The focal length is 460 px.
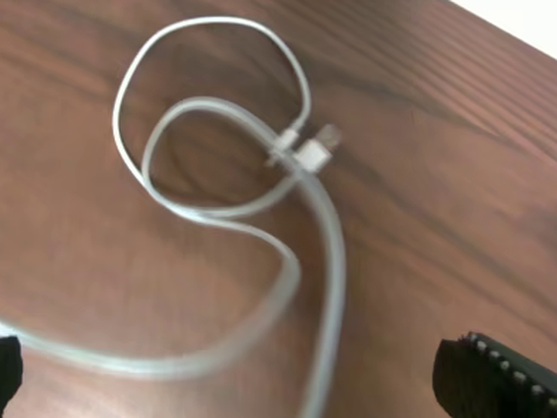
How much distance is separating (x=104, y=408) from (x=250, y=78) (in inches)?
7.52

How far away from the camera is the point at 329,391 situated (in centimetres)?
24.6

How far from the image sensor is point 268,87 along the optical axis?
0.858 ft

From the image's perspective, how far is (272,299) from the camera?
24.7 cm

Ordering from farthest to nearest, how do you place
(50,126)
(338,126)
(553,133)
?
(553,133) → (338,126) → (50,126)

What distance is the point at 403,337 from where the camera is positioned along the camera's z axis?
0.846 ft

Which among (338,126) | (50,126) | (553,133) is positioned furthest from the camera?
(553,133)

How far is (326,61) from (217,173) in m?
0.093

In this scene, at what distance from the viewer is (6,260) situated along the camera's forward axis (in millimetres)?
222

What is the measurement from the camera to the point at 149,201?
9.46 inches

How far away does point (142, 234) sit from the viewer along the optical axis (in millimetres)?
237

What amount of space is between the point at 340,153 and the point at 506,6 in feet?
0.436

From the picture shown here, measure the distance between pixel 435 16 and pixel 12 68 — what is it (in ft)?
0.819

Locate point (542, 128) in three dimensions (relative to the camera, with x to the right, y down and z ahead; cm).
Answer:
(15.7, -4.9, 29.2)

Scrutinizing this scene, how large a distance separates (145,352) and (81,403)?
3.9 cm

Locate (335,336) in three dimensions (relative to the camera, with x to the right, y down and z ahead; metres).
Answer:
(0.029, 0.068, 0.251)

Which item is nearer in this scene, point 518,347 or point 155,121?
point 155,121

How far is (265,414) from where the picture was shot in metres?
0.238

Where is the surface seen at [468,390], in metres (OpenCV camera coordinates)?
(0.038, 0.037, 0.099)

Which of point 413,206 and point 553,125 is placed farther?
point 553,125

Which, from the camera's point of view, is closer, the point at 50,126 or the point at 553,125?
the point at 50,126

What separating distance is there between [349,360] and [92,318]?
5.34 inches

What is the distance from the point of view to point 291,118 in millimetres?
262
